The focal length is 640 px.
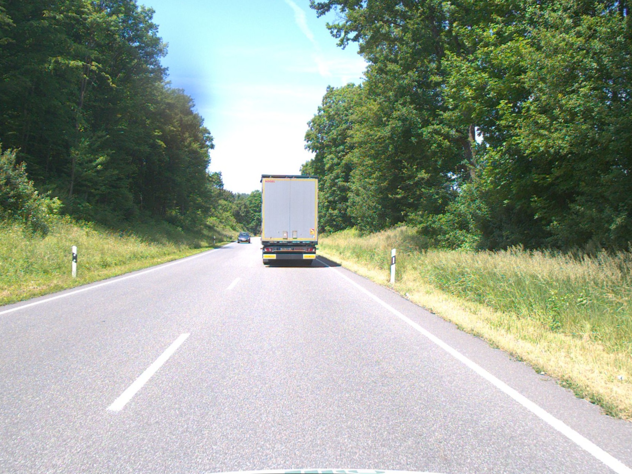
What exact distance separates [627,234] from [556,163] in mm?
4059

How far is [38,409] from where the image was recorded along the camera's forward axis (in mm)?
5440

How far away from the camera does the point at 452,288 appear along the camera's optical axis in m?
17.6

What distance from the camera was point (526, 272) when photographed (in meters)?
13.1

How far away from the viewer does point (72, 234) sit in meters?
32.8

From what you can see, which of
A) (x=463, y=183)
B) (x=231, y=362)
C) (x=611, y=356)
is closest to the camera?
(x=231, y=362)

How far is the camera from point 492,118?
19783mm

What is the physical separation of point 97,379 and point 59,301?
27.1 ft

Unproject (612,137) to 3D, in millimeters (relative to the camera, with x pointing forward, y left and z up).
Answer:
(12869, -5914, 1896)

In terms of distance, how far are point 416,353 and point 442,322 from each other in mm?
3059

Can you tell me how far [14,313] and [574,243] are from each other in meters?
13.8

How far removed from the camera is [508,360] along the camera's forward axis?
7.87m

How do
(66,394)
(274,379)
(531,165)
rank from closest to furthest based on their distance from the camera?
(66,394) < (274,379) < (531,165)

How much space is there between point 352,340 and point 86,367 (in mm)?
3766

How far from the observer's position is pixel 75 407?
5.52 metres

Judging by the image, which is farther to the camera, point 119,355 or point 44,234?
point 44,234

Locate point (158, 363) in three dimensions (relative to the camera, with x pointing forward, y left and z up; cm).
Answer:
(751, 186, -142)

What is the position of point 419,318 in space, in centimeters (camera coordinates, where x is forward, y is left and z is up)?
(1167, -188, -142)

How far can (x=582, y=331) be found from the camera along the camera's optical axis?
1026 cm

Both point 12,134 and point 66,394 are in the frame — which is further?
point 12,134

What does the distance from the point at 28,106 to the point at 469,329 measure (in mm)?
45339

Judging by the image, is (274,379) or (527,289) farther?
(527,289)

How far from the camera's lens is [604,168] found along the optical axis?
15598 mm
